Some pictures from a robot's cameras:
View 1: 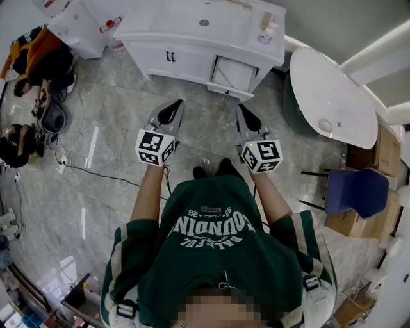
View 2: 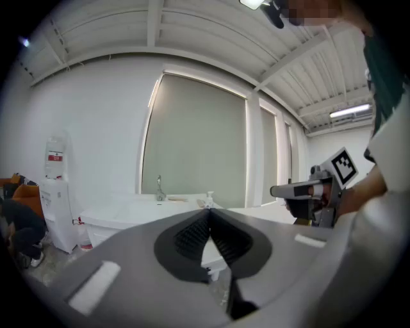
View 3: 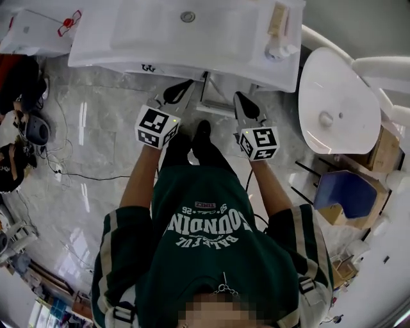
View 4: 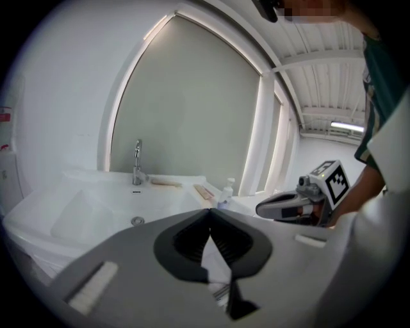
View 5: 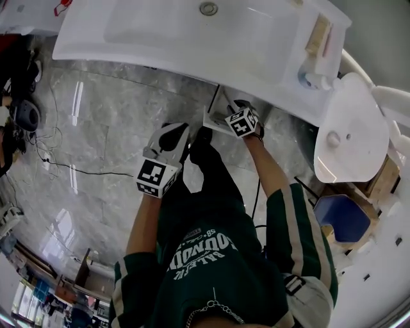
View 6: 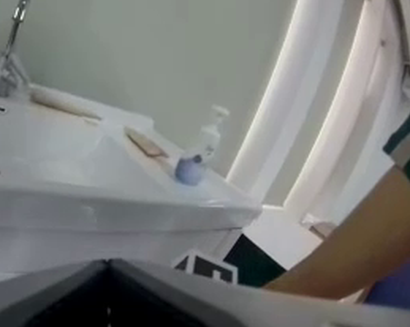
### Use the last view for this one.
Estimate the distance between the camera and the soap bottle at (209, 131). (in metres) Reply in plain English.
Approximately 0.49 m.

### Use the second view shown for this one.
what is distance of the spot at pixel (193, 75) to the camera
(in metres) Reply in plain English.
I'd estimate 1.23 m.

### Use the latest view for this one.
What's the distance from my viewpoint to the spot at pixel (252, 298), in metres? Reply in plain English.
Approximately 0.08 m.

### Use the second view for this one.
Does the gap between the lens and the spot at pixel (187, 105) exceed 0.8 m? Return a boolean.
true

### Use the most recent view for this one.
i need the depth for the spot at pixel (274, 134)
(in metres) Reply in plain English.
Depth: 1.43 m.

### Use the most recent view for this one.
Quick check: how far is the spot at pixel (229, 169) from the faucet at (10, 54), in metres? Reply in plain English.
Just about 1.32 m.

